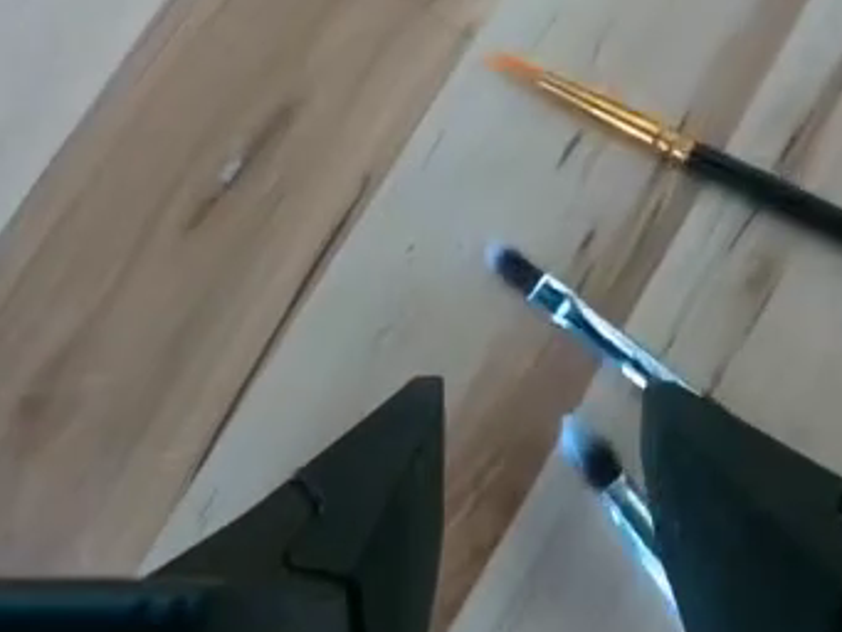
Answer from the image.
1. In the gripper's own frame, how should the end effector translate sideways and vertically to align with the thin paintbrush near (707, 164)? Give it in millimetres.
28 mm right, 30 mm up
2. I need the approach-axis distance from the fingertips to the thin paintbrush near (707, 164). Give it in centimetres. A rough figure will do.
3 cm
